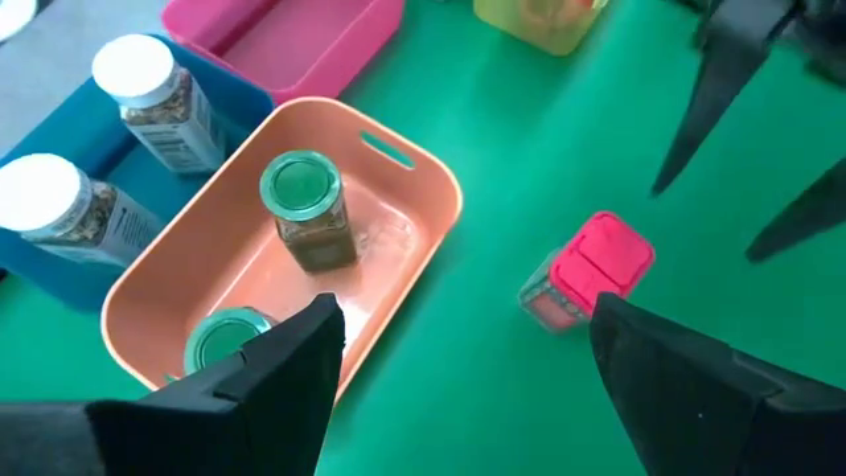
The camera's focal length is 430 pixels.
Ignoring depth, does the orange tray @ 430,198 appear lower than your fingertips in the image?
No.
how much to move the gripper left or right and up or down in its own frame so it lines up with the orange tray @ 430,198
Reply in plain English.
Move 0.8 cm left and 2.3 cm down.
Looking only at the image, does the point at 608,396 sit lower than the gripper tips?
Yes.
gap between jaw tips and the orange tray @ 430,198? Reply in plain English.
Estimated at 21.7 cm.
